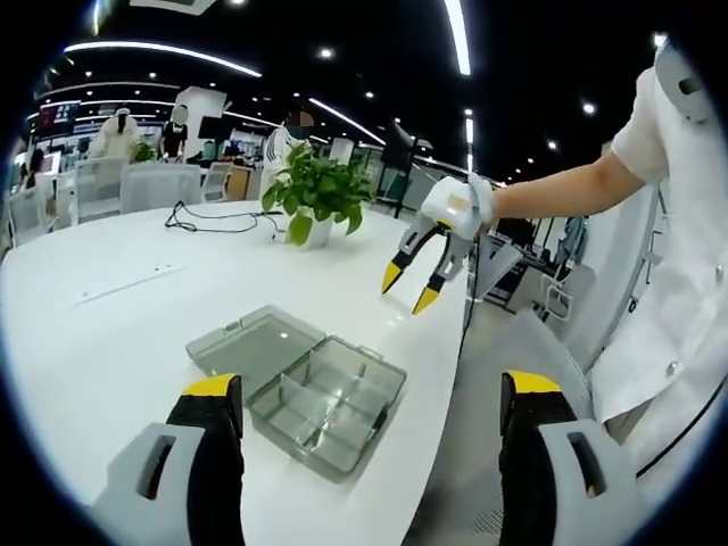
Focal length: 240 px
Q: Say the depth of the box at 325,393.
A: It's 27 cm away.
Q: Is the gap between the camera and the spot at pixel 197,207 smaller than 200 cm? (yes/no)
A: Yes.
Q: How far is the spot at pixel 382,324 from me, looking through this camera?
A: 45 cm from the camera.
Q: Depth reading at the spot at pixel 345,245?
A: Its depth is about 86 cm.
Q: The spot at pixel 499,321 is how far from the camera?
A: Maybe 232 cm.
